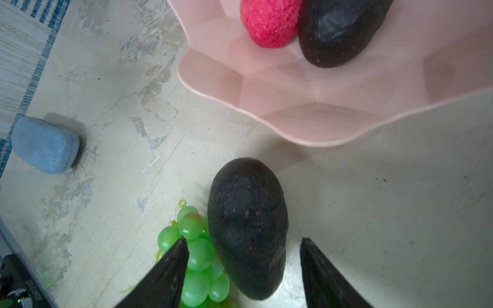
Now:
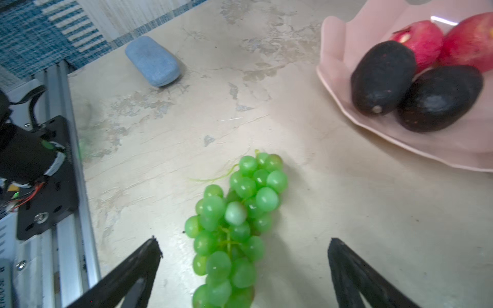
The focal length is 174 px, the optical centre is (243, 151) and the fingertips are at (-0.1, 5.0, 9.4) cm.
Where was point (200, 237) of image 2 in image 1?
out of view
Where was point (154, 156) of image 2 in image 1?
[104, 251]
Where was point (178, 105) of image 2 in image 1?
[98, 178]
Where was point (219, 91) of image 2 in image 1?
[126, 136]
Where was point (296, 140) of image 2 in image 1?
[224, 150]
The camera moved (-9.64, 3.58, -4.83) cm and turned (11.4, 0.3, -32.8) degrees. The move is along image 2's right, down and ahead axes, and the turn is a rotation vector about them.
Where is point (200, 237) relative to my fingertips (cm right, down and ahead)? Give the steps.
Match in image 1: out of view, so can't triangulate
Depth by eye ≈ 14.3 cm
Right of the camera ≈ -3.6 cm
Down from the camera ≈ 6.6 cm
From the fingertips = (right, down, depth) − fingertips = (-3.6, 6.6, 14.3) − (-0.1, 5.0, 9.4) = (-3.5, 1.6, 4.9) cm
Between the fingers? no
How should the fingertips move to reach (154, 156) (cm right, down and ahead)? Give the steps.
Match in image 1: (104, 251)
Lens distortion: small
Corrected for the turn = (104, 251) rotated by (-11.4, -0.3, 32.8) degrees = (45, 194)
Disparity in x = 45 − 154 = -109 px
Pixels from centre = 45 − 243 = -198 px
Depth = (focal length × move right − pixels from centre × move ahead) / disparity = (174 × (-9.64) − (-198) × (-4.83)) / (-109) = (-1677.36 − 956.34) / (-109) = -2633.7 / (-109) = 24.2 cm
Right of the camera = (x − centre x) × depth / focal length = (154 − 243) × 24.2 / 174 = -12.4 cm
Down from the camera = (y − centre y) × depth / focal length = (156 − 151) × 24.2 / 174 = 0.7 cm
From the fingertips = (right, down, depth) − fingertips = (-12.4, 0.7, 24.2) − (-0.1, 5.0, 9.4) = (-12.3, -4.3, 14.8) cm
Between the fingers? no
